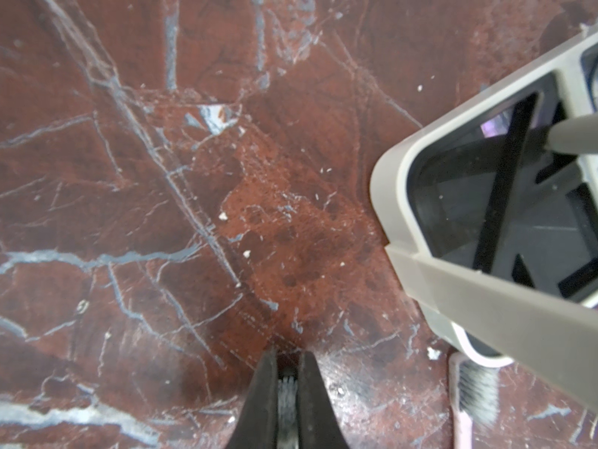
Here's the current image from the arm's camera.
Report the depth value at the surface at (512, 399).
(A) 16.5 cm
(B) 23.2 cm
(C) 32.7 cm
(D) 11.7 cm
(D) 11.7 cm
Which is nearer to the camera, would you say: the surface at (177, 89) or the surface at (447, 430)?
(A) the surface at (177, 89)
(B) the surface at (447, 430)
(A) the surface at (177, 89)
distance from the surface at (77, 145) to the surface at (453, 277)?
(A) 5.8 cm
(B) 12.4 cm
(B) 12.4 cm
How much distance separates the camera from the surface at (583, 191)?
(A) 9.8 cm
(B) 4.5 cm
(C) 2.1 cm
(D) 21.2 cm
(A) 9.8 cm
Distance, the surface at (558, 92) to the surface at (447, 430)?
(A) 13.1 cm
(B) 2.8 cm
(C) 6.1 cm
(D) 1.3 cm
(A) 13.1 cm
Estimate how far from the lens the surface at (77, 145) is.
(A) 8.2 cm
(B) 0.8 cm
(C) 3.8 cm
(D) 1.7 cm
(A) 8.2 cm
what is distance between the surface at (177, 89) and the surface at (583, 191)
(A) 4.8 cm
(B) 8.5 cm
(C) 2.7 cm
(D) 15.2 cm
(D) 15.2 cm
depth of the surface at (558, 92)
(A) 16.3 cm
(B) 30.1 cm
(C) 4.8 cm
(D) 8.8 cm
(D) 8.8 cm
